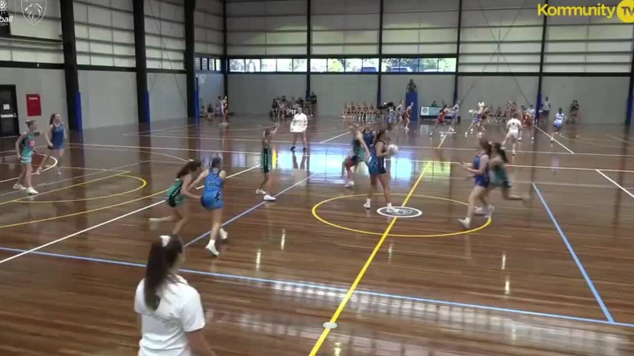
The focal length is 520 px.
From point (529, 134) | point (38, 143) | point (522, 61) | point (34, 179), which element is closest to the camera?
point (34, 179)

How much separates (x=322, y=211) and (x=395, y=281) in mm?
4398

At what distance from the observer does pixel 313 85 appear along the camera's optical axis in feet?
148

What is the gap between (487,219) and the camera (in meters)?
11.5

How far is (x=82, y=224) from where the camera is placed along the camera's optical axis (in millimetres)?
10785

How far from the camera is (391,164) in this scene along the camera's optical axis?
1894cm

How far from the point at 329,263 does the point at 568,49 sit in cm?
3715

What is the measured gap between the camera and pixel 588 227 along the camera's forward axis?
429 inches

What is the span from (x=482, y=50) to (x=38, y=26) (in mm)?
30603

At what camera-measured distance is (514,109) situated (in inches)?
1525

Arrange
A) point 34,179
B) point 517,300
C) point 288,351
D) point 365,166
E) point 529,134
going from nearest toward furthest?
point 288,351 < point 517,300 < point 34,179 < point 365,166 < point 529,134

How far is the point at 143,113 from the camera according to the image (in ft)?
120

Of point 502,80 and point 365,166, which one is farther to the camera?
point 502,80

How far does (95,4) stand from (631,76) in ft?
121

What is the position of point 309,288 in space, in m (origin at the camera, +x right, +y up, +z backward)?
(-0.10, -1.60, -7.56)

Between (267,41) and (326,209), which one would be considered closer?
(326,209)

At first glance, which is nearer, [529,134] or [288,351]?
[288,351]

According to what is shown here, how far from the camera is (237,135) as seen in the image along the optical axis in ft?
94.1

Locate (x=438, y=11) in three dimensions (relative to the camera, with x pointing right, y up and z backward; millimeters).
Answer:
(9552, 13071, -41206)

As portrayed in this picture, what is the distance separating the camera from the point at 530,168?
18.5 metres

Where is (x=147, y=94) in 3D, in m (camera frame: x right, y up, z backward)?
(-11.83, 5.85, -36.52)

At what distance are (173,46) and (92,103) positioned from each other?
32.0ft

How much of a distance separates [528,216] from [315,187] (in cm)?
568
